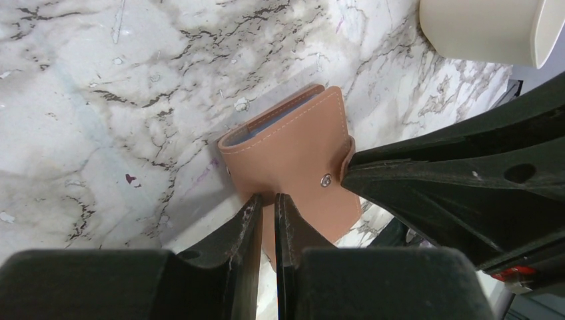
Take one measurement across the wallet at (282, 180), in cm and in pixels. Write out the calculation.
True span: about 7.3 cm
Opposite edges: (241, 198), (355, 150)
Span in pixels = sqrt((355 - 241)^2 + (198 - 150)^2) = 124 px
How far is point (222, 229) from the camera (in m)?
0.096
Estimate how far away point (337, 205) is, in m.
0.184
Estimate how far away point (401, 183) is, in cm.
14.2
